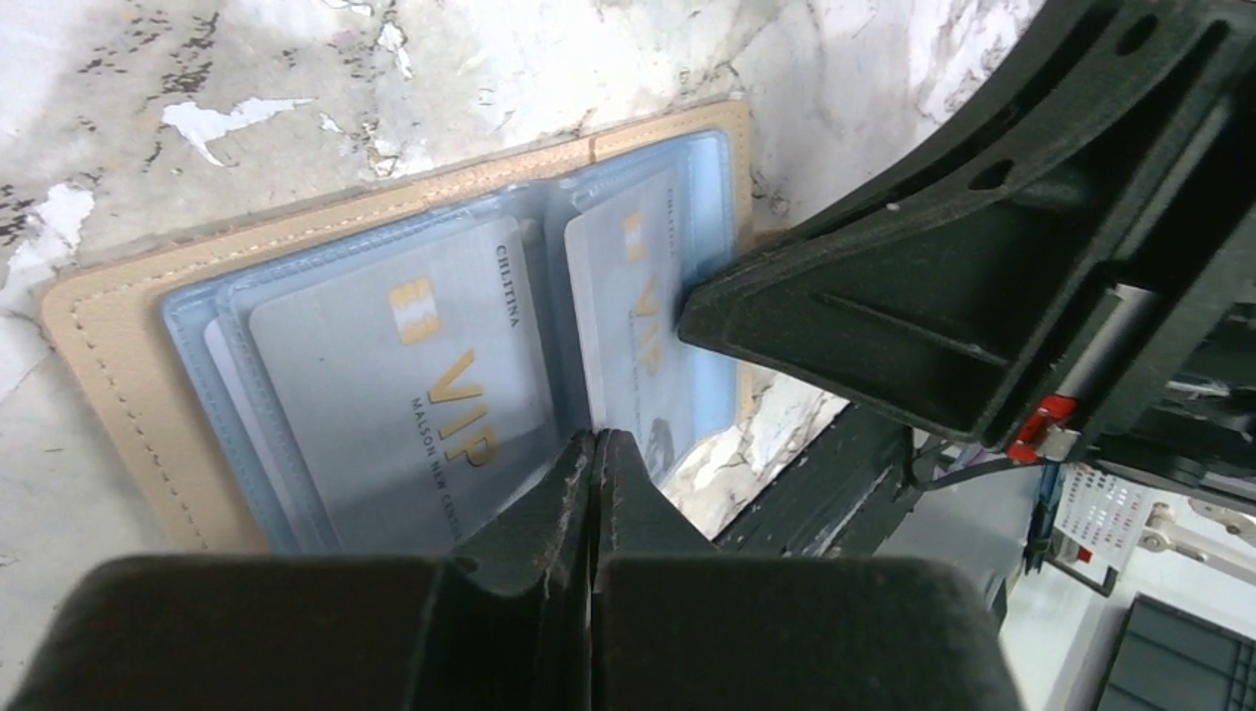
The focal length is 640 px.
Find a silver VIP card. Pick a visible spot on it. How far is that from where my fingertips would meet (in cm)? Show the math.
Where the fingertips would meet: at (603, 444), depth ≈ 14.9 cm
Silver VIP card: at (399, 348), depth ≈ 12.1 cm
Ahead = object depth - fingertip depth = 12.1 - 14.9 = -2.8 cm
Right of the fingertips ≈ -3.7 cm
Down from the fingertips ≈ -2.1 cm
Distance = √(ahead² + right² + down²) = √((-2.8)² + (-3.7)² + (-2.1)²) = 5.1 cm
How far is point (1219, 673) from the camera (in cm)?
207.1
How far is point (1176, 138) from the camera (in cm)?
11.9
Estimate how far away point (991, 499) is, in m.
0.583
